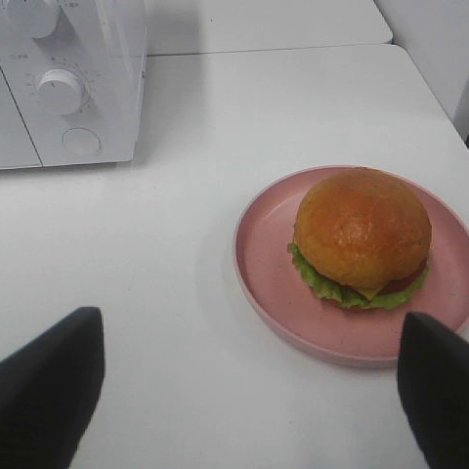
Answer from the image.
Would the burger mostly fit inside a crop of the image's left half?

No.

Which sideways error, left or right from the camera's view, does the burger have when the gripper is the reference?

Right.

